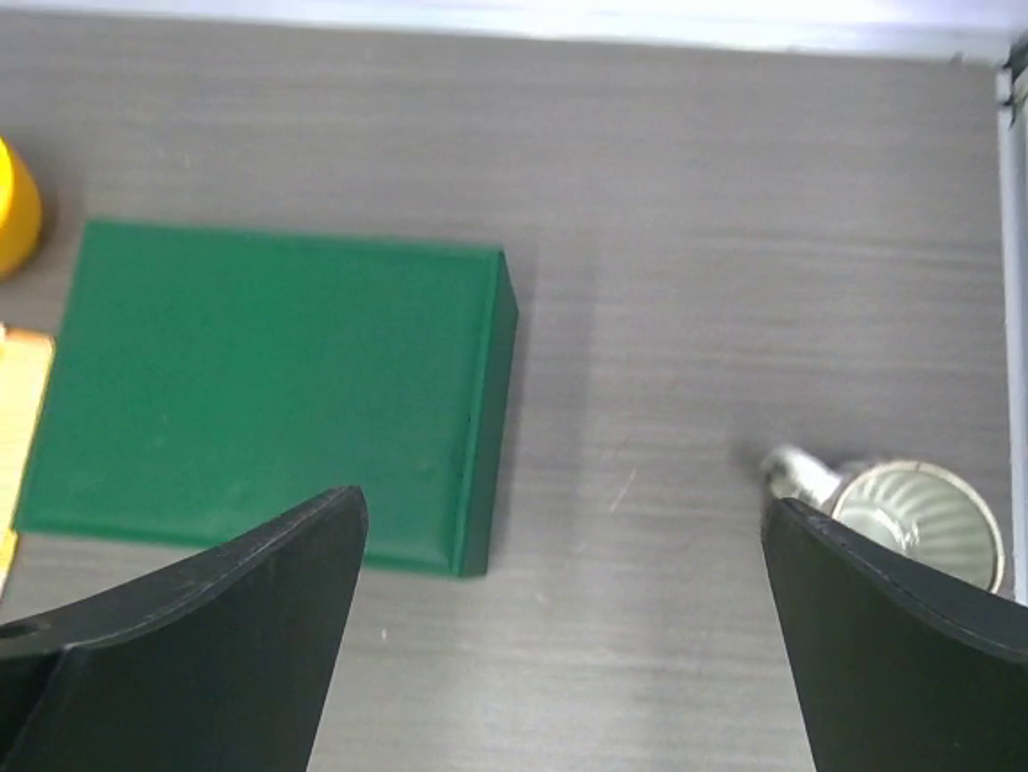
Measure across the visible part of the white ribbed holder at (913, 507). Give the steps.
Physical size ≈ 12.0 cm
Edges: (776, 447), (1002, 545)
Size in pixels = sqrt((1002 - 776)^2 + (545 - 447)^2) = 246 px
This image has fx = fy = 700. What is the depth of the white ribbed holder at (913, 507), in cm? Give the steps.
Depth = focal length * physical size / size in pixels = 700 * 12.0 / 246 = 34.1 cm
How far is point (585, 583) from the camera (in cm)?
41.7
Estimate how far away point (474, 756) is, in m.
0.400
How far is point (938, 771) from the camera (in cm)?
8.0
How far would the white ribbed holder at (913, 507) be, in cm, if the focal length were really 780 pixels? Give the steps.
Depth = focal length * physical size / size in pixels = 780 * 12.0 / 246 = 38.0 cm
